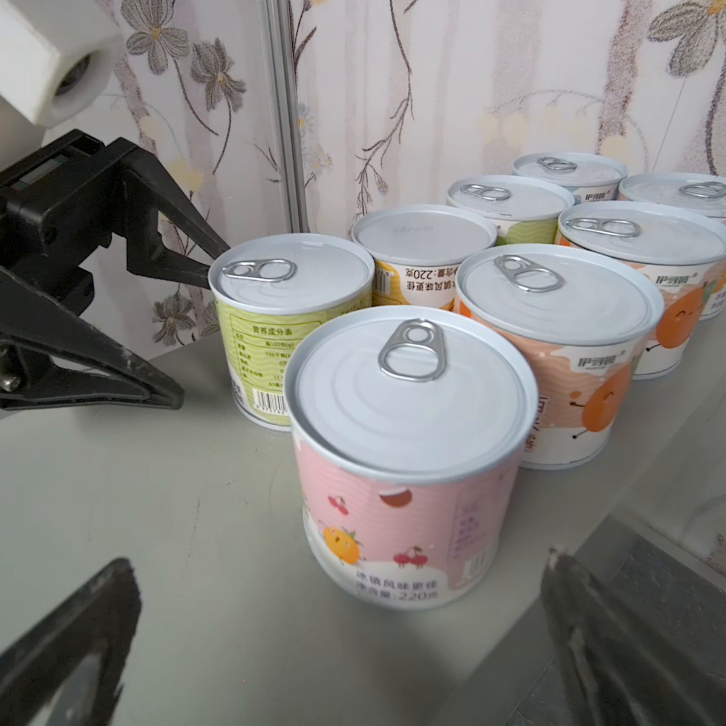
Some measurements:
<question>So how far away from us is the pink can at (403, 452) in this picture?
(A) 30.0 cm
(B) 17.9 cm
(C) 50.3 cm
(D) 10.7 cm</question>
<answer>D</answer>
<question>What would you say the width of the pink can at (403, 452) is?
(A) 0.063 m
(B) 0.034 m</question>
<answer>A</answer>
